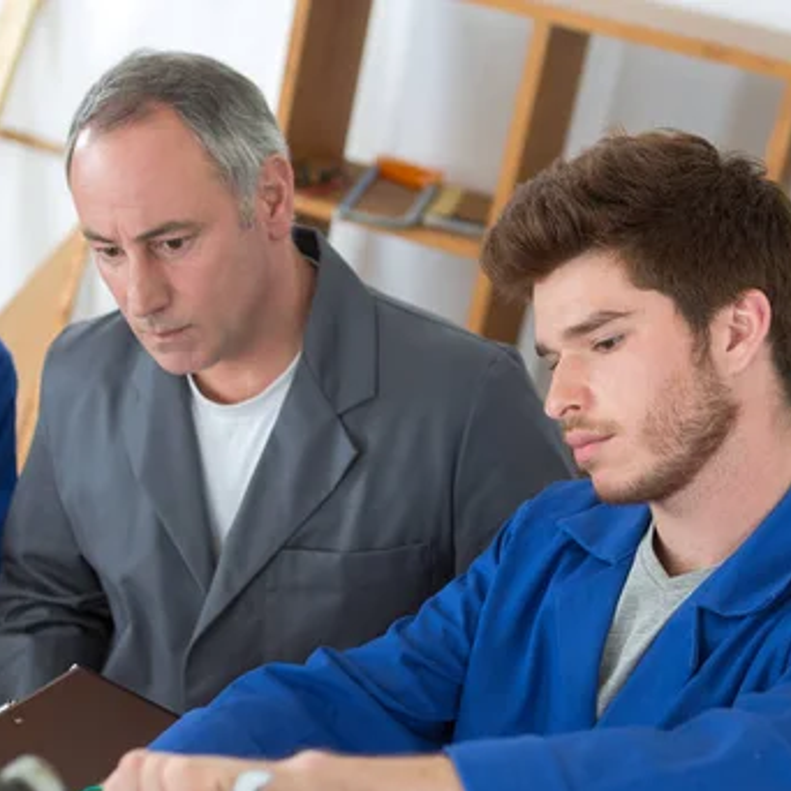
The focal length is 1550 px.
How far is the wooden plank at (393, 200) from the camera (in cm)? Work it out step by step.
Edges: (294, 198), (480, 236)
Actual size ≈ 33.7 cm
Apparent size = √((480 − 294)² + (236 − 198)²) = 190 px
Distance from the camera = focal length × actual size ÷ apparent size = 1550 × 33.7 ÷ 190 = 274.9 cm
